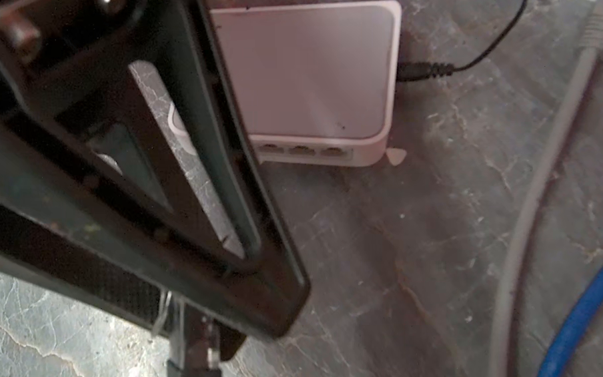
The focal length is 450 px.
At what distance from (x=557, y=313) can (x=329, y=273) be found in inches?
3.32

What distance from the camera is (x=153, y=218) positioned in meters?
0.077

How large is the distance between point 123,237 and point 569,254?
0.191 meters

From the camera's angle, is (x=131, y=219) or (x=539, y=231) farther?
(x=539, y=231)

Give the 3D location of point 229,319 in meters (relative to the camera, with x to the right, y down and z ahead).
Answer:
(-0.014, 0.024, 0.086)

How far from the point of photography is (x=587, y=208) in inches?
8.50

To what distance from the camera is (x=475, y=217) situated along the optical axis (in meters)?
0.217

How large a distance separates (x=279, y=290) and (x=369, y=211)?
13.2 cm

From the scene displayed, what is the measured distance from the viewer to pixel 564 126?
21.3cm

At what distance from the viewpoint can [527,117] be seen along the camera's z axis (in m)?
0.231

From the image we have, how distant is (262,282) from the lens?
0.298 ft

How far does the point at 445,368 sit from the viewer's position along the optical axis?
0.197 m

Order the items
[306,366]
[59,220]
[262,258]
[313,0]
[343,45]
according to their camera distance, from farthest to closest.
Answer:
[313,0], [343,45], [306,366], [262,258], [59,220]

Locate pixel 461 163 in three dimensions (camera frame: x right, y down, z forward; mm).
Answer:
(66, -9, 226)

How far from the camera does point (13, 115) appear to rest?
61 mm

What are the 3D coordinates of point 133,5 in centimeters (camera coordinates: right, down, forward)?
(-3.3, -3.4, 8.6)

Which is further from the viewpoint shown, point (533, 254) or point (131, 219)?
point (533, 254)

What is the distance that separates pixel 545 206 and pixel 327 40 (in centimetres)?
11.3

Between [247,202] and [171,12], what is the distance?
0.040 m

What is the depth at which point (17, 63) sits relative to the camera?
6.2 cm

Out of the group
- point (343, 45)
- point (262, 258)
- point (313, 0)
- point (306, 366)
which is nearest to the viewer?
point (262, 258)

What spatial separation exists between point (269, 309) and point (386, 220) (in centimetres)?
13.6

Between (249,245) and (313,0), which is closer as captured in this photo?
(249,245)
